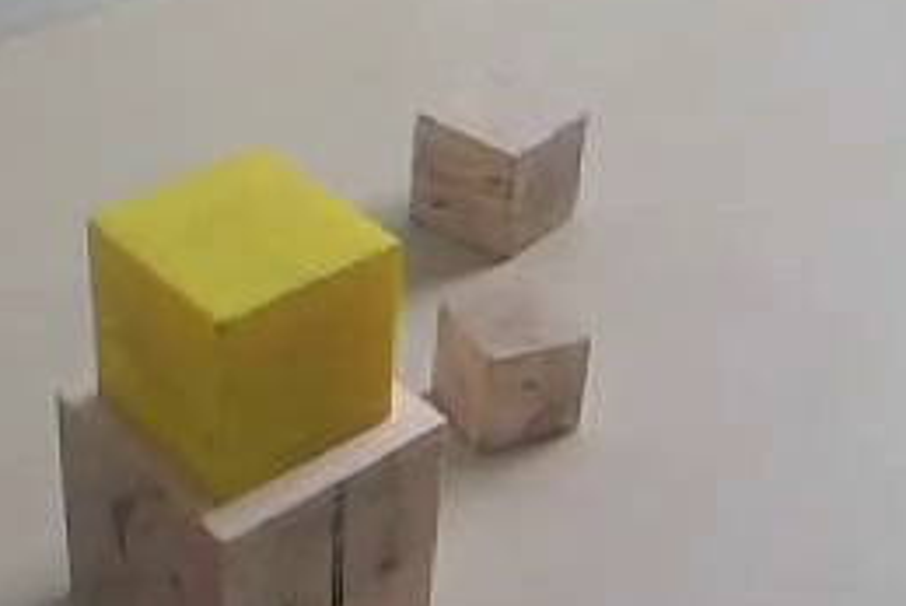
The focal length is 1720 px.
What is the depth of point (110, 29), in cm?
84.2
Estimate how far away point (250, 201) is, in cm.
46.0
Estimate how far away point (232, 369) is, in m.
0.427
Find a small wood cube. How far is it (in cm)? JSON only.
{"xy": [250, 597], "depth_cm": 45.8}
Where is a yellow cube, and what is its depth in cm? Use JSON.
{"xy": [243, 281], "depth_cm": 43.0}
